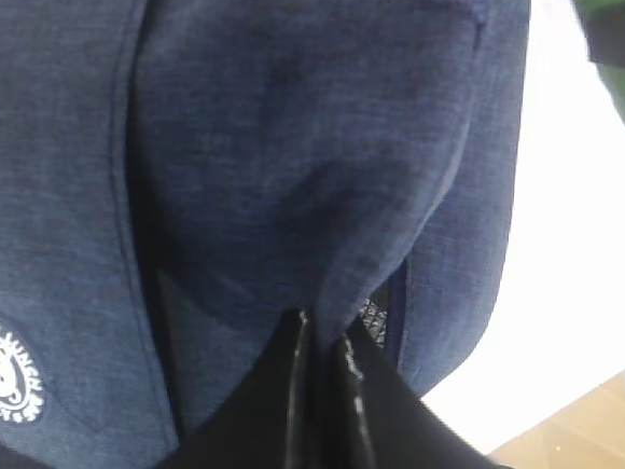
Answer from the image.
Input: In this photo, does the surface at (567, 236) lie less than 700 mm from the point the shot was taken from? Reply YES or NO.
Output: YES
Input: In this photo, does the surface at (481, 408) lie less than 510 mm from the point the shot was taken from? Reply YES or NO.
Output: YES
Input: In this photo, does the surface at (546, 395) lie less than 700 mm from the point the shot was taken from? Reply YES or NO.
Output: YES
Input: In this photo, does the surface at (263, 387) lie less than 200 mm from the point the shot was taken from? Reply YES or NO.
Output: YES
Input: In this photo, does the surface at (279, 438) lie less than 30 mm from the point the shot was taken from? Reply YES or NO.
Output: NO
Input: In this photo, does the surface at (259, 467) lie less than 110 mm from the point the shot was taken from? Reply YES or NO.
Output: YES
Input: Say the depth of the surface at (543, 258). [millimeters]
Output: Close to 392 mm.
